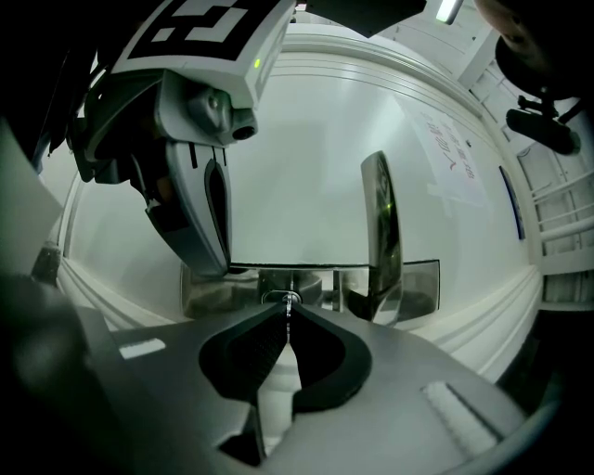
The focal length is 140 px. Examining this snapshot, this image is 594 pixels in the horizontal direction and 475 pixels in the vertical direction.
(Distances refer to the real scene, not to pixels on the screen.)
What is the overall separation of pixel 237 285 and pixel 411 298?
7.92 inches

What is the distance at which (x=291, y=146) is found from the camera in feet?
0.57

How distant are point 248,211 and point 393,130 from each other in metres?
0.28

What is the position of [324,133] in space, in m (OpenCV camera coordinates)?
(0.042, -0.152, 0.178)

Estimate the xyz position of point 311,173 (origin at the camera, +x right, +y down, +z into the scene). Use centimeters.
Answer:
(1.9, -7.7, 16.6)

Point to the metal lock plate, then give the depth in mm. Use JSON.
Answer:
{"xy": [311, 283], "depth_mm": 133}

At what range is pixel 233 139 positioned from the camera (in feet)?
0.30

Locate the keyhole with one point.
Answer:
[280,298]

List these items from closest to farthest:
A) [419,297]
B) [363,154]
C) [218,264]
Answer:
[218,264] < [419,297] < [363,154]

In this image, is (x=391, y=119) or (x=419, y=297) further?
(x=391, y=119)

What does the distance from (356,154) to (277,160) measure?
0.362 feet

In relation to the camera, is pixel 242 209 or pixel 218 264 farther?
pixel 242 209

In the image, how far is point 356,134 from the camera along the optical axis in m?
0.18

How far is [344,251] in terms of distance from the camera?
150mm

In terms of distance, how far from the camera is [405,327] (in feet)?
0.39

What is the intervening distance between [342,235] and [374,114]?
24.1 cm

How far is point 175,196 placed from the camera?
0.180 ft

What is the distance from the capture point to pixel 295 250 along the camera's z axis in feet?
0.49

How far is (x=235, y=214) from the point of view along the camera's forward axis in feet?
0.52
